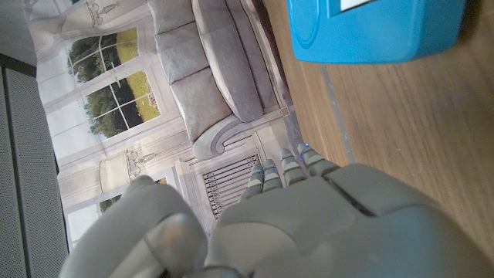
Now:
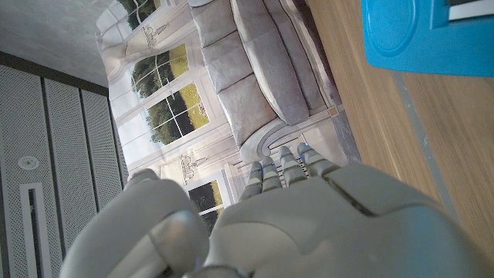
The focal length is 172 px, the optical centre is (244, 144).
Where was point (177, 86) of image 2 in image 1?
[124, 73]
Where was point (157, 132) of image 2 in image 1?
[97, 123]
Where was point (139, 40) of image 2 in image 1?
[81, 17]
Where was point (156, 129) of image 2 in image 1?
[96, 119]
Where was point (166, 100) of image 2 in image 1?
[110, 86]
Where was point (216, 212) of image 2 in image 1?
hidden
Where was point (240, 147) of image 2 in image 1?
[193, 142]
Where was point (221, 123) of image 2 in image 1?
[174, 116]
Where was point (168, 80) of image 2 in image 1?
[113, 65]
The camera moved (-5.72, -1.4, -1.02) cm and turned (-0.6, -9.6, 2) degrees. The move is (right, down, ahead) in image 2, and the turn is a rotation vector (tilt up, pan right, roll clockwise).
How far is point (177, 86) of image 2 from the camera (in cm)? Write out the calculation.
In image 1: (124, 73)
Lens distortion: small, but non-square pixels can throw off triangulation
Depth by eye ≈ 63.6 cm
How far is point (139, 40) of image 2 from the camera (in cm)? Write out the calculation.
In image 1: (81, 17)
Lens distortion: small, but non-square pixels can throw off triangulation
Depth by eye ≈ 75.2 cm
